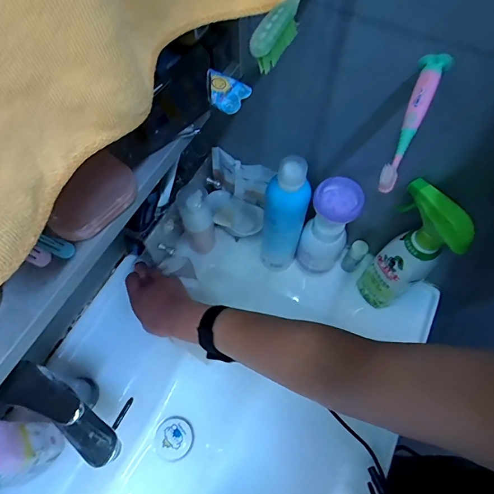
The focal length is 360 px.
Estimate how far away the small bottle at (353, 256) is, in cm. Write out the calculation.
Opposite edges: (365, 241), (343, 270)
Actual size across the view ≈ 5.9 cm
Size in the image = √((365 - 343)² + (270 - 241)²) = 36 px
Depth = focal length · actual size / size in the image = 360 · 5.9 / 36 = 59.0 cm
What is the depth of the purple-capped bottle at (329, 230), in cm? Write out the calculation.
Opposite edges: (344, 177), (315, 273)
Actual size across the view ≈ 14.8 cm
Size in the image = √((344 - 315)² + (273 - 177)²) = 100 px
Depth = focal length · actual size / size in the image = 360 · 14.8 / 100 = 53.3 cm
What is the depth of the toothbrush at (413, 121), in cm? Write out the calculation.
Opposite edges: (442, 53), (377, 190)
Actual size across the view ≈ 12.6 cm
Size in the image = √((442 - 377)² + (190 - 53)²) = 152 px
Depth = focal length · actual size / size in the image = 360 · 12.6 / 152 = 29.8 cm
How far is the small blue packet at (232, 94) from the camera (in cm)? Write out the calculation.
Opposite edges: (207, 72), (251, 94)
Actual size across the view ≈ 4.9 cm
Size in the image = √((251 - 207)² + (94 - 72)²) = 49 px
Depth = focal length · actual size / size in the image = 360 · 4.9 / 49 = 36.0 cm
